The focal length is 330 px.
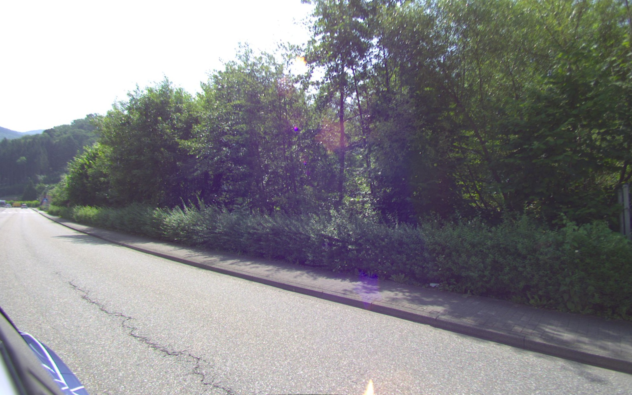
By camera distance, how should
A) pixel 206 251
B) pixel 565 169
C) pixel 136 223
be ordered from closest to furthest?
pixel 565 169
pixel 206 251
pixel 136 223

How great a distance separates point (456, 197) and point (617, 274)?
13.4 ft

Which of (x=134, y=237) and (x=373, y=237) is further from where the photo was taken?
(x=134, y=237)

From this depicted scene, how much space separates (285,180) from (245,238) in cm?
679

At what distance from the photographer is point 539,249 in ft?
15.9

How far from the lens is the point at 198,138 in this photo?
15027 mm

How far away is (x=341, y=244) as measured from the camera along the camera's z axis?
7.28 m

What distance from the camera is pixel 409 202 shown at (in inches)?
336

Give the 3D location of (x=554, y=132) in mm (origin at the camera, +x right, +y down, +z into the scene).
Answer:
(4774, -1219, 6433)

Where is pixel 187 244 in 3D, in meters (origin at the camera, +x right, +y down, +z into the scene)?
(-4.65, 1.77, 12.38)

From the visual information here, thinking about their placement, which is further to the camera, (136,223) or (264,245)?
(136,223)

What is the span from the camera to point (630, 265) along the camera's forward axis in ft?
13.8

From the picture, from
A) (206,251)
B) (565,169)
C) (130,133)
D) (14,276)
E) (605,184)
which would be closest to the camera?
(565,169)

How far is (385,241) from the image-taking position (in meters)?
6.66

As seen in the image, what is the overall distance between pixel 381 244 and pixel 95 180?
3746cm

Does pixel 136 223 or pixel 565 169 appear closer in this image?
pixel 565 169

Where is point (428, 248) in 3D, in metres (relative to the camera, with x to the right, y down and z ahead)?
(2.16, 0.93, 6.03)

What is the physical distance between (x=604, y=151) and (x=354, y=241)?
5.22 m

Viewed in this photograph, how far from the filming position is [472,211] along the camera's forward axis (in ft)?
28.8

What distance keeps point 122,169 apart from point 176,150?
4874mm

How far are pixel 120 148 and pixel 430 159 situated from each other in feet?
71.6

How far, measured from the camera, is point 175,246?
13.3 m

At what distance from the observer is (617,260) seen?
14.1 feet
